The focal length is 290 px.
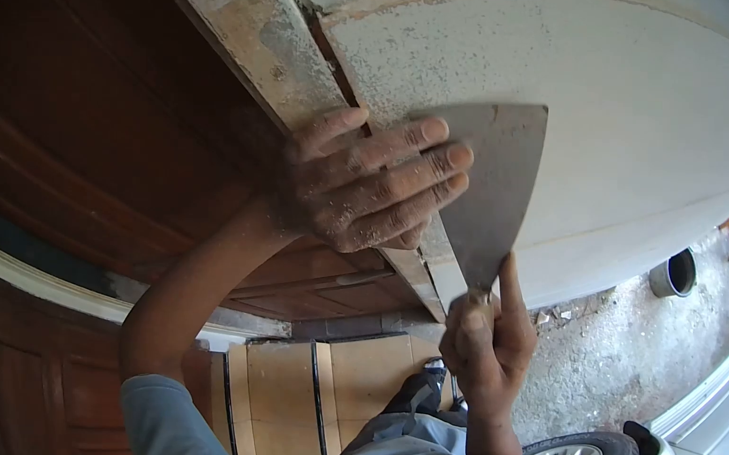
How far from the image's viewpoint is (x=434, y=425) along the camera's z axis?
0.480 meters

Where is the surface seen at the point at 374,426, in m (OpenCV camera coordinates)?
(0.019, 0.425, 0.517)

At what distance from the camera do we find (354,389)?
1.249m

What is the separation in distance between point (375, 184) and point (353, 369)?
53.57 inches

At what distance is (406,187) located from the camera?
0.136 m

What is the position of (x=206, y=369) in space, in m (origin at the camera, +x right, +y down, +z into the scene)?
(-0.738, 0.658, 1.091)

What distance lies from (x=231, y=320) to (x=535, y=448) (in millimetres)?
1567

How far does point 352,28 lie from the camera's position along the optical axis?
0.092m

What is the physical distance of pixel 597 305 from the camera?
1.265m

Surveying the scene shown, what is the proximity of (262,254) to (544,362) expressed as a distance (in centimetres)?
162.4

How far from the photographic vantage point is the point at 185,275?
203mm

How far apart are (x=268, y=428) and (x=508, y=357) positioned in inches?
54.25

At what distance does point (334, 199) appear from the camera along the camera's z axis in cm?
14.7

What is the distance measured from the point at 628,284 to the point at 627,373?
1.863 ft

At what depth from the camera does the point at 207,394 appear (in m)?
1.063

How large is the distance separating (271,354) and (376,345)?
509 millimetres

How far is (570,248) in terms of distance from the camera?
122.3 cm

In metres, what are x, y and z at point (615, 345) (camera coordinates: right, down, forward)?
(1.485, 0.698, 1.126)
